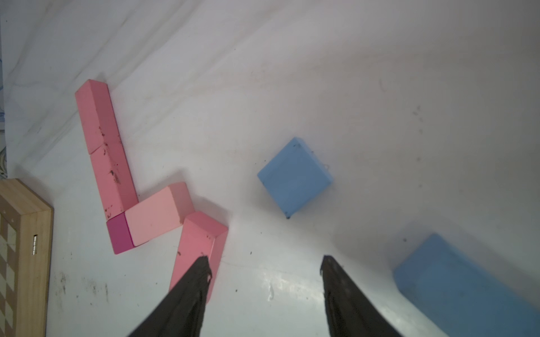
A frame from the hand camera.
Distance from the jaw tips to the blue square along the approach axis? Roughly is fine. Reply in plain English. Only counting the approach direction, the blue square is forward of the fingertip plane by 1 in.
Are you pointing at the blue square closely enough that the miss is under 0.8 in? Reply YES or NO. NO
